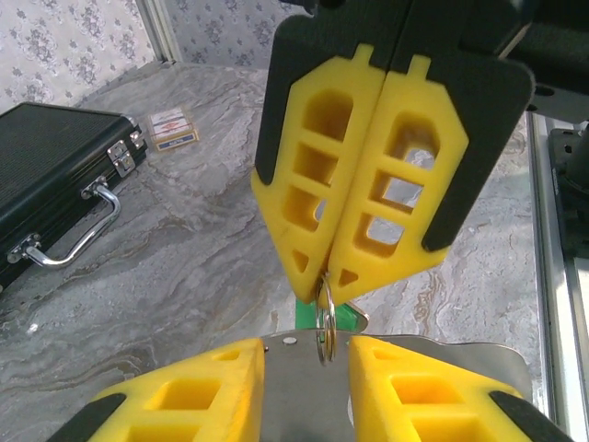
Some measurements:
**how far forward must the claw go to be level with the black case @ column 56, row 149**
32.7 cm

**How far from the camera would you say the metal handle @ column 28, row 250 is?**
34.4 cm

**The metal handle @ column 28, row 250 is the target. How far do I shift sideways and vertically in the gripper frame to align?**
Left by 26.5 cm; down by 10.2 cm

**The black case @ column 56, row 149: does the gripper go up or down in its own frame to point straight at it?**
Down

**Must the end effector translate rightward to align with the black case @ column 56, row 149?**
Nope

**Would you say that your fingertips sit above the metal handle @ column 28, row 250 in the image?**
Nope

